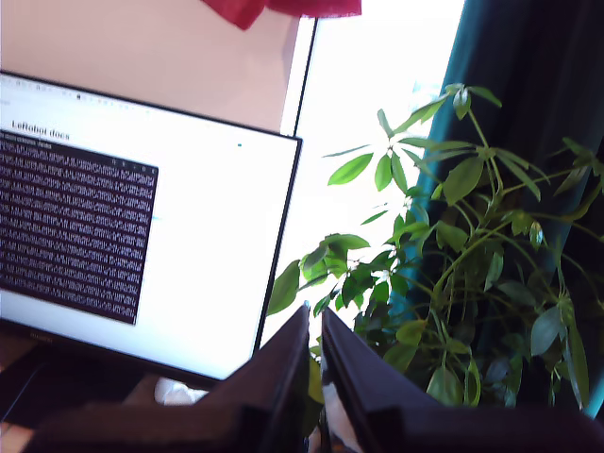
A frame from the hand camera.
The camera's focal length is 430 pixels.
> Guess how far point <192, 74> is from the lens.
53.9 centimetres from the camera.
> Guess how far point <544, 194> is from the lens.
51.0 centimetres from the camera.
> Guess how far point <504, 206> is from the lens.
50.5 centimetres from the camera.
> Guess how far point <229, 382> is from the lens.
8.6 centimetres from the camera.
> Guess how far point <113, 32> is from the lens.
53.7 centimetres from the camera.
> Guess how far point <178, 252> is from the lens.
50.5 centimetres from the camera.
